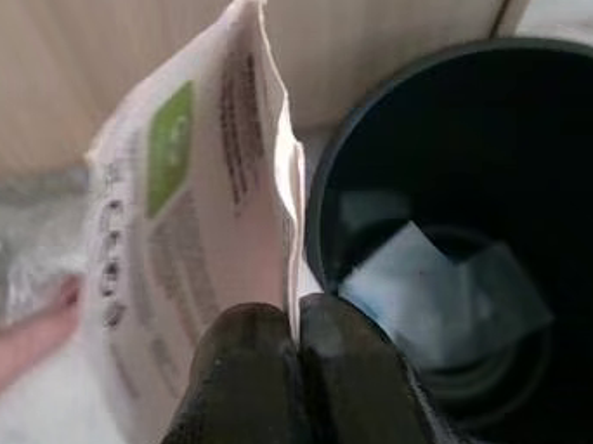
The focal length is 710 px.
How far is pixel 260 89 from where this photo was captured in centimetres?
12.7

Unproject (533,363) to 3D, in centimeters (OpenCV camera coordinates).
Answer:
(23.1, 13.9, 70.6)

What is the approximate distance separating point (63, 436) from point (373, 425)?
701 mm

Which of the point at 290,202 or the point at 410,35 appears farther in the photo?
the point at 410,35

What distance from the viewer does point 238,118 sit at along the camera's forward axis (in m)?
0.138

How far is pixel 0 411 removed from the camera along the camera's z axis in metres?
0.704

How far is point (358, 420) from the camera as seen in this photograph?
0.213ft

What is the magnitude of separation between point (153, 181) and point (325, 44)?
0.487 meters

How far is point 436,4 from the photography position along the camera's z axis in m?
0.600

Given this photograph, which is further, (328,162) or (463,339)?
(463,339)

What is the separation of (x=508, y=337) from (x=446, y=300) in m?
0.070

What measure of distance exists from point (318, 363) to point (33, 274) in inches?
28.60

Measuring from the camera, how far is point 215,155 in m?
0.144

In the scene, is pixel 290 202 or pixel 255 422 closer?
pixel 255 422

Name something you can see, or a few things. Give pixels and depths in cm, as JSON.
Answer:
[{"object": "packet", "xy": [193, 221], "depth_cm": 15.2}]

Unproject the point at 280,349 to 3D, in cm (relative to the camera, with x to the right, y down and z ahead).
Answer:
(-0.2, 1.4, 7.6)

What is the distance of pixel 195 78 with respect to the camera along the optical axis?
153 millimetres

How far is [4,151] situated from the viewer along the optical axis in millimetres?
720
